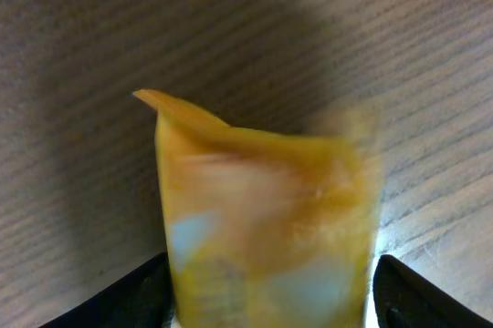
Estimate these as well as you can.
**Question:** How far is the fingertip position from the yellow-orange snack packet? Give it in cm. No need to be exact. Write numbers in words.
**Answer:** three centimetres

